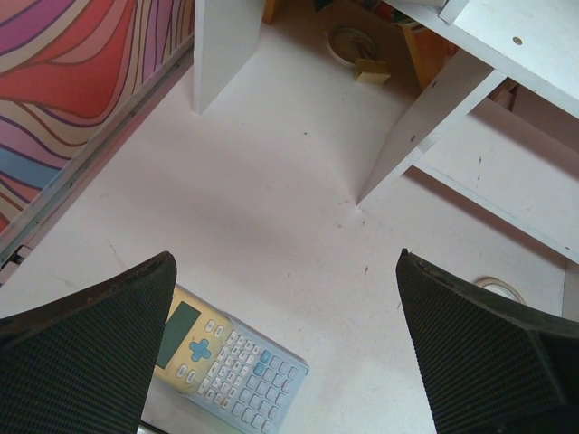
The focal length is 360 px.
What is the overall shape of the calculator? A rounded rectangle
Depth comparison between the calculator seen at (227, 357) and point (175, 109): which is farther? point (175, 109)
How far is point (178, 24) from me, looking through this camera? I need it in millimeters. 524
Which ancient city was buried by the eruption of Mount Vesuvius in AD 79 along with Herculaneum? Pompeii
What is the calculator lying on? The calculator is lying on a white surface.
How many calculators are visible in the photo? One
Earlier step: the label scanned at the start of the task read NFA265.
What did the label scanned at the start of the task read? The label read NFA265.
